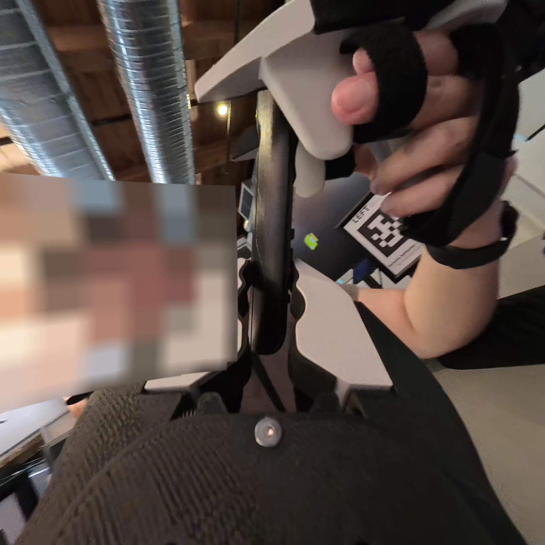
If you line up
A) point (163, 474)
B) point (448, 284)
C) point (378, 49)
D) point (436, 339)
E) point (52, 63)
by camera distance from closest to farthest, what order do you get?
point (163, 474), point (378, 49), point (448, 284), point (436, 339), point (52, 63)

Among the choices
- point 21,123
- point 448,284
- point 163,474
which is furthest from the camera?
point 21,123

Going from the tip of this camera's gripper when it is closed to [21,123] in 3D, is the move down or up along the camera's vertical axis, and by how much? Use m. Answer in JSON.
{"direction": "up", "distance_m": 0.908}

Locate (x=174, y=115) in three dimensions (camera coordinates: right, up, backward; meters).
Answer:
(-0.806, 1.290, -1.885)

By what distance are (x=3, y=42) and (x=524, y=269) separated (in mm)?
2216

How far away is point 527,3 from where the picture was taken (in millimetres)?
103

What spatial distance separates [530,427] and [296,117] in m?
0.293

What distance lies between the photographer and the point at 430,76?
4.11 inches

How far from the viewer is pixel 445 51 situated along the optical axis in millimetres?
101

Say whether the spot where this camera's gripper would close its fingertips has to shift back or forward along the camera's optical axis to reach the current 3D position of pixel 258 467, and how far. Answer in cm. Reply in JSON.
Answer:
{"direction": "back", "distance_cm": 10.0}

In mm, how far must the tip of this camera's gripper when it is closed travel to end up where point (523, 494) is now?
235

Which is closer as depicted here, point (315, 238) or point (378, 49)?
point (378, 49)

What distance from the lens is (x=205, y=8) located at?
2067mm

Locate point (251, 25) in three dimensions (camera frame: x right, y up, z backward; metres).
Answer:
(-0.209, 2.473, -2.291)

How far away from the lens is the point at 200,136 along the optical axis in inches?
119.95

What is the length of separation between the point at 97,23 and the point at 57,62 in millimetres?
785

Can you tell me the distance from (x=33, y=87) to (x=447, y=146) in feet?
6.992

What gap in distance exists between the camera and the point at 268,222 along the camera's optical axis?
0.382ft

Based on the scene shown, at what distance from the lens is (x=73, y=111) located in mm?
1508

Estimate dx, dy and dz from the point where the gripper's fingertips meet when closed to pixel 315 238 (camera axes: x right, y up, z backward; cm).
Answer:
(38.4, 29.1, -187.6)

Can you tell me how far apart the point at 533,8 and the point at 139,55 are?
6.826 ft

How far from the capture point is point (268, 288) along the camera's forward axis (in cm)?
11.9

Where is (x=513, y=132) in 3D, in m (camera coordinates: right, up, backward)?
(0.107, 0.062, -0.101)

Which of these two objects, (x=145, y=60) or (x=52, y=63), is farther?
(x=145, y=60)

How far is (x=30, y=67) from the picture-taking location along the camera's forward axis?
49.07 inches

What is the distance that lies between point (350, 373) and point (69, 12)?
2.774 meters

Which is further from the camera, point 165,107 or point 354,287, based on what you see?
point 165,107
